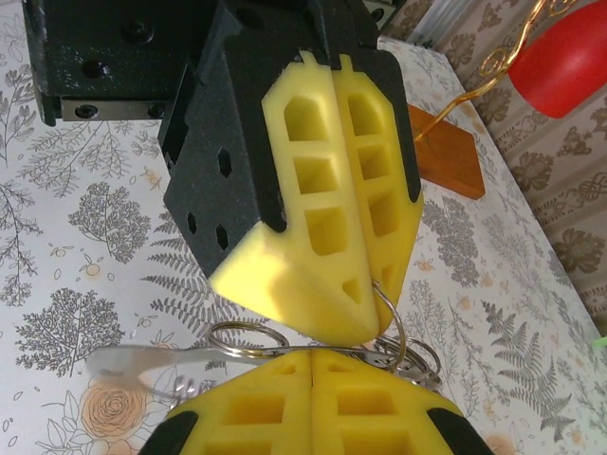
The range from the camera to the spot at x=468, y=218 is 19.7 in.
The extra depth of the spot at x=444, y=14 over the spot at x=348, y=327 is 25.2 in.
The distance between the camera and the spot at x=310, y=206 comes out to 2.9 in.
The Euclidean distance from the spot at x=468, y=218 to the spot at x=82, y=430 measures 18.6 in.
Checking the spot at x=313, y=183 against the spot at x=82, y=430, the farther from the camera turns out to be the spot at x=82, y=430.
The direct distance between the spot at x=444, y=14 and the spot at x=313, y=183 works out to 31.7 in.
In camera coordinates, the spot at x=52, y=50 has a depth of 3.0 in.
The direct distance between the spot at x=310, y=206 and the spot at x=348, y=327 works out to 1.1 in.
